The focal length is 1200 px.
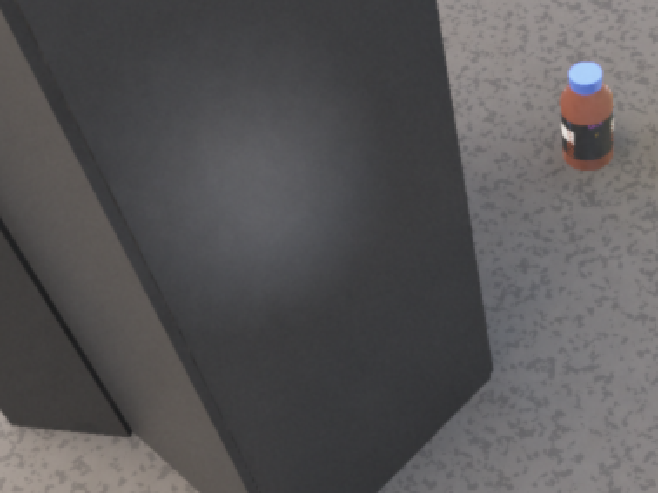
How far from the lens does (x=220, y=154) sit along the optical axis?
2.147 ft

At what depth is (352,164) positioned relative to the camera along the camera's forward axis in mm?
742

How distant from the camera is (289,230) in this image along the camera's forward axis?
730 mm

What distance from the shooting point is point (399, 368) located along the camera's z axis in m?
0.908

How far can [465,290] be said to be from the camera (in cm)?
92.2

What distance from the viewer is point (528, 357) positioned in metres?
1.036

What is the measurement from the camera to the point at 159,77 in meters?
0.597

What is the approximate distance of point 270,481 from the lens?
85.6cm
